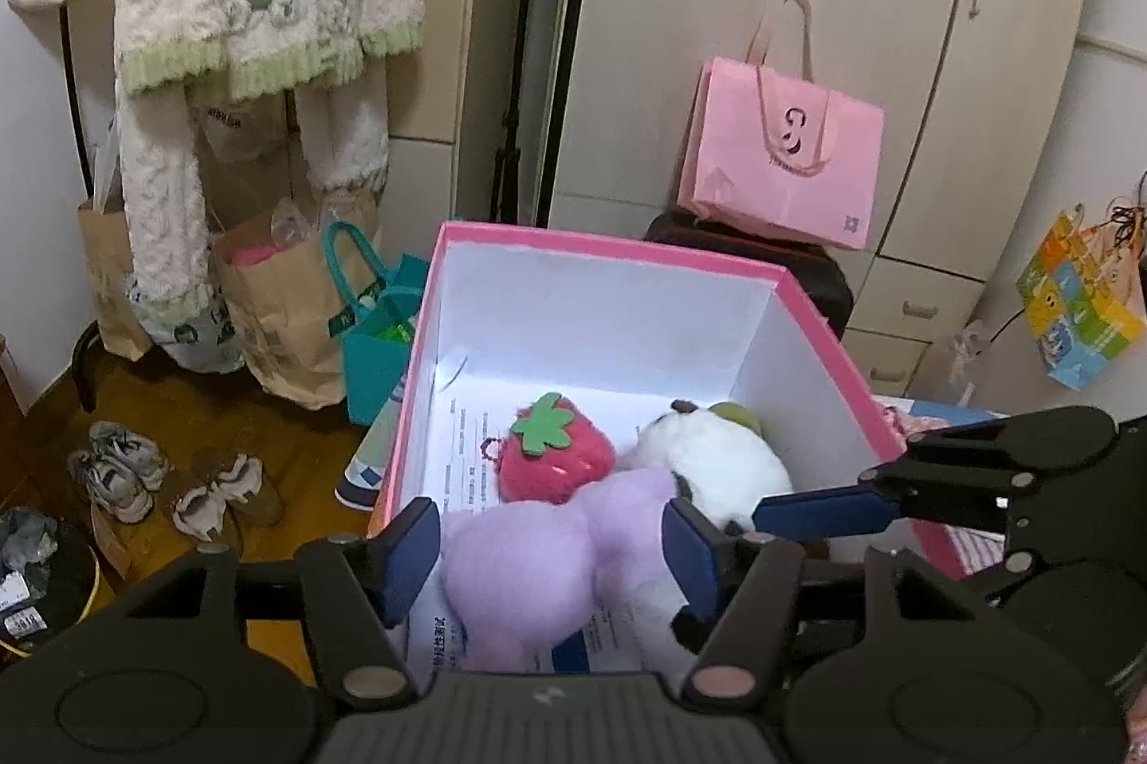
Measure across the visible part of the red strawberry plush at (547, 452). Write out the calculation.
Actual size ≈ 5.8 cm
Endpoints: (497, 485), (593, 423)
Apparent size = √((593 − 497)² + (485 − 423)²) = 114 px
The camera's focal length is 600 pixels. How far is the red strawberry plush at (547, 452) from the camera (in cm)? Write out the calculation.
Distance from the camera = focal length × actual size / apparent size = 600 × 5.8 / 114 = 30.5 cm
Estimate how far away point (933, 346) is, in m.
1.18
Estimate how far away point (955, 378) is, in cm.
110.1
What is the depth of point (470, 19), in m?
0.94
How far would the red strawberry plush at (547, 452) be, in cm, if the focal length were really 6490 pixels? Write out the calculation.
Distance from the camera = focal length × actual size / apparent size = 6490 × 5.8 / 114 = 330.2 cm
